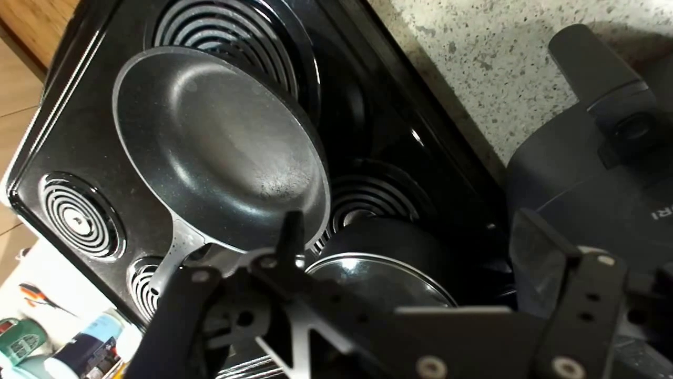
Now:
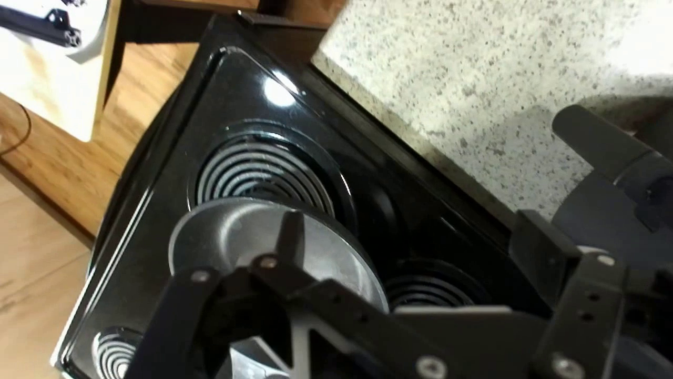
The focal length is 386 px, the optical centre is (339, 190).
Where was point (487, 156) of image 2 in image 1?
[472, 67]
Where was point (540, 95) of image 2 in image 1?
[549, 8]
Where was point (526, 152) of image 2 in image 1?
[514, 71]
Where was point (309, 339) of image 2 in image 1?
on the gripper
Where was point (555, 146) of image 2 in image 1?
[546, 71]
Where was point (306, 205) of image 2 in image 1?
[269, 79]
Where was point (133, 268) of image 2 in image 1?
[82, 115]
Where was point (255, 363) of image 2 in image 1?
[193, 230]
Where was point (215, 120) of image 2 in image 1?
out of view
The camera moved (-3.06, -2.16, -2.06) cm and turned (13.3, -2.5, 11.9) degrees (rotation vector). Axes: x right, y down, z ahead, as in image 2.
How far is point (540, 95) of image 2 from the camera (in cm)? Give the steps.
In image 1: (549, 8)
Lens distortion: small
Without the rotation = (549, 8) rotated by (-13.3, 2.5, -11.9) degrees = (521, 68)
Shift in y = 68 - 95 = -27 px
Pixels from centre = 68 - 190 = -122 px
Depth = (focal length * move down - pixels from centre * move ahead) / shift = (386 * (-2.16) - (-122) * (-2.06)) / (-27) = (-833.76 - 251.32) / (-27) = -1085.08 / (-27) = 40.2 cm
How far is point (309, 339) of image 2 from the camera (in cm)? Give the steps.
In image 1: it moves with the camera, so can't triangulate
Depth: about 9.6 cm
